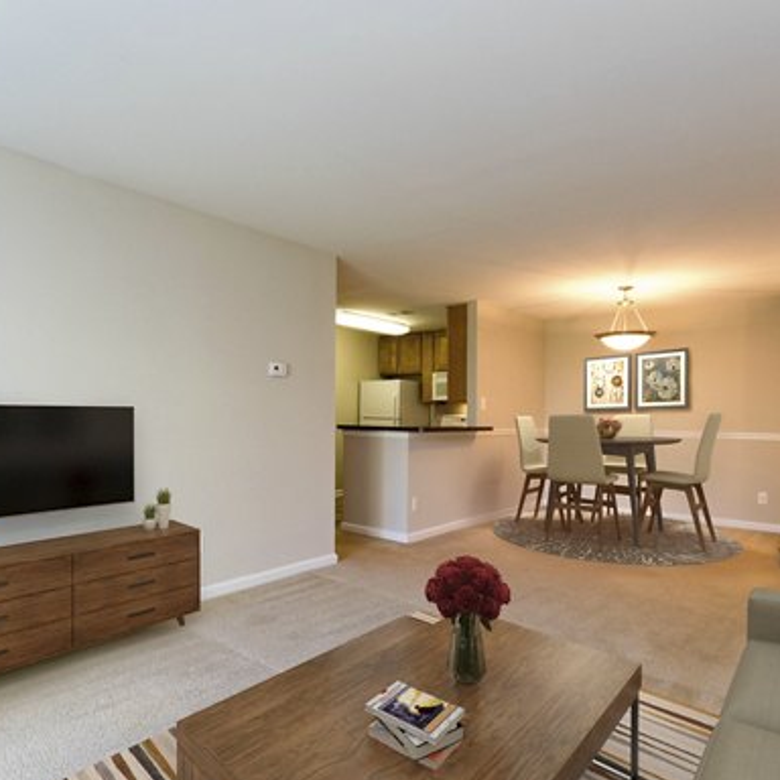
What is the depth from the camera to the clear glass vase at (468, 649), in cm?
154.7
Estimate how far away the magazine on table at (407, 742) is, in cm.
124.9
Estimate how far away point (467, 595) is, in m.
1.51
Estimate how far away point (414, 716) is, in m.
1.30
